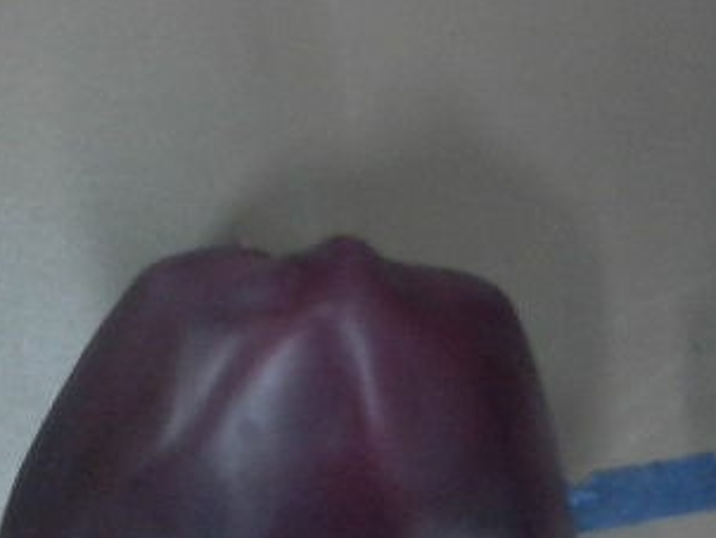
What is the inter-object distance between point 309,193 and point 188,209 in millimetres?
21

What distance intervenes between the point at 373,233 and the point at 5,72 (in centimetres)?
6.8

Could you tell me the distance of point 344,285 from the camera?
14.1 centimetres

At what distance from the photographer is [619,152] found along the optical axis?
18.6cm

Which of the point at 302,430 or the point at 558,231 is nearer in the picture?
the point at 302,430

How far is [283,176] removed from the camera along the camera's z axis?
18.5 cm

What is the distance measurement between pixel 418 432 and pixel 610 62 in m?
0.079

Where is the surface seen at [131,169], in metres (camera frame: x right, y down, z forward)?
(-0.038, -0.017, 0.184)

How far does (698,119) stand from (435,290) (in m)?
0.058

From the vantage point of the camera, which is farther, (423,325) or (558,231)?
(558,231)

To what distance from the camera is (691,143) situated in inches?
7.34

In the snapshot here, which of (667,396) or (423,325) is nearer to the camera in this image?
(423,325)

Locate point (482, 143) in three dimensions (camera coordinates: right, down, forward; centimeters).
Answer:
(2.1, -2.1, 18.5)

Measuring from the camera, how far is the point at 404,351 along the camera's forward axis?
0.140 metres

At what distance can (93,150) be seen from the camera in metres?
0.183

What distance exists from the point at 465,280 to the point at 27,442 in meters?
0.081

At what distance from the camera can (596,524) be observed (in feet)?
0.635

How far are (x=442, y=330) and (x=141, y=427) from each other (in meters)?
0.041

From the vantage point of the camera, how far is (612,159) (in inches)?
7.34

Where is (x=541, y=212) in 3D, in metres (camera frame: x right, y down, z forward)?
(0.030, -0.010, 0.187)

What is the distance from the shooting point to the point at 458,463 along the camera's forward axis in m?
0.140
